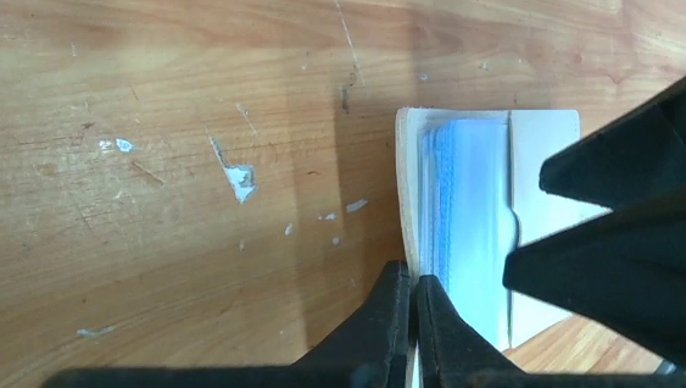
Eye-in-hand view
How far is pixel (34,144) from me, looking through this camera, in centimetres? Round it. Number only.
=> 11
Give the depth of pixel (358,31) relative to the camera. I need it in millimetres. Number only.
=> 164
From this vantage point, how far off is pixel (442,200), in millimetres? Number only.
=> 156
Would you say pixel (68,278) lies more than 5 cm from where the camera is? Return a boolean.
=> true
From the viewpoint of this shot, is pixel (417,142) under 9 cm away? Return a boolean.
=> false
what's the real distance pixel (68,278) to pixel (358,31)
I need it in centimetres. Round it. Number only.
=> 10
